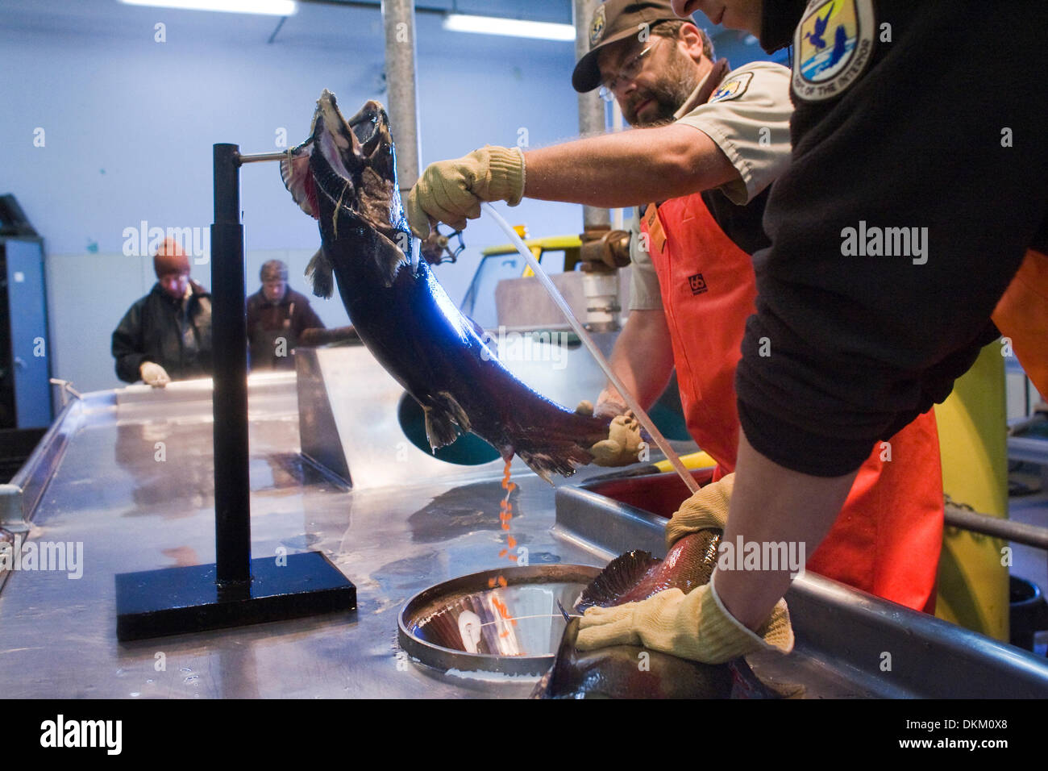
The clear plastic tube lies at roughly 1.51 m from the camera.
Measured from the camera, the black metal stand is 1.58 m away.
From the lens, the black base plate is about 1.52 m away.
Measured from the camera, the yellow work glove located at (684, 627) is 1.22 m away.
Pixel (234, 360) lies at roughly 1.60 m from the camera.
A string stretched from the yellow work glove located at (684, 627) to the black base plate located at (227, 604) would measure 0.61 m.
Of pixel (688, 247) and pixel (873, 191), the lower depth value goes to pixel (873, 191).
